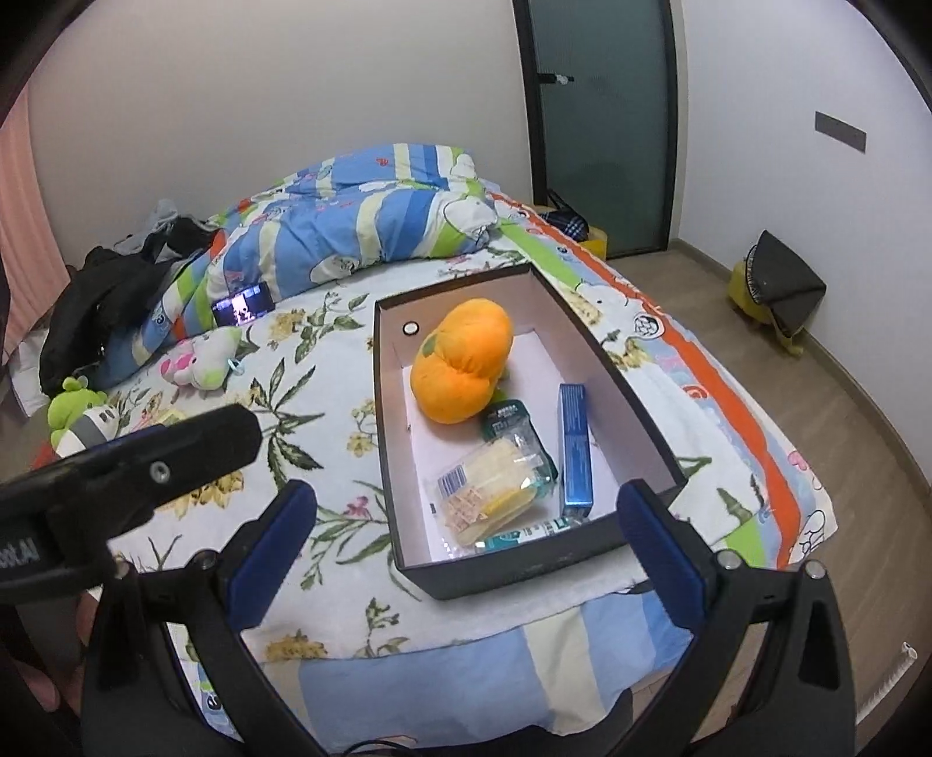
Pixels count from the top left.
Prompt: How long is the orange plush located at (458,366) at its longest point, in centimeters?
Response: roughly 14 cm

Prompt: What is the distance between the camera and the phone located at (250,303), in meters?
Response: roughly 0.68 m

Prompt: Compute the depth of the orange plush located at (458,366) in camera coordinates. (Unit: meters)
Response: roughly 0.35 m

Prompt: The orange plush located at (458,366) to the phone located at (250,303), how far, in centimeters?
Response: roughly 61 cm

